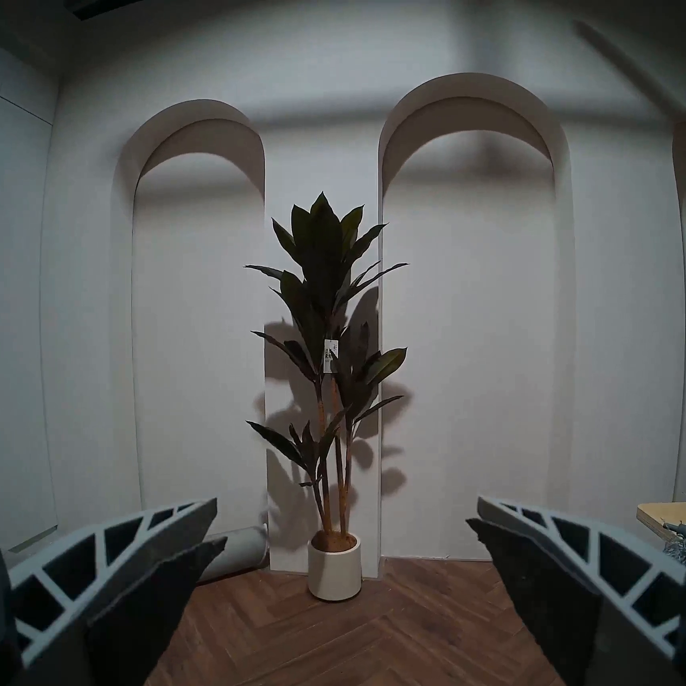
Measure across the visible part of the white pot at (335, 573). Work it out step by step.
Physical size ≈ 21.1 cm
Edge pixels: (308, 570), (361, 568)
Size in the image = √((361 - 308)² + (570 - 568)²) = 53 px
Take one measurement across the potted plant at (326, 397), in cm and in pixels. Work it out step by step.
Physical size ≈ 146.7 cm
Edge pixels: (325, 599), (328, 203)
Size in the image = √((328 - 325)² + (599 - 203)²) = 396 px
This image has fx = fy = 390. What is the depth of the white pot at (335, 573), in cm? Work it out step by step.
Depth = focal length × physical size / size in the image = 390 × 21.1 / 53 = 155.3 cm
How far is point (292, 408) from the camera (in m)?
1.671
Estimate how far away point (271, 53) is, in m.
1.542
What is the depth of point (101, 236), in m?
1.701
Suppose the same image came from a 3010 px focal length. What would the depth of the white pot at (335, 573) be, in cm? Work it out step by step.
Depth = focal length × physical size / size in the image = 3010 × 21.1 / 53 = 1198.3 cm
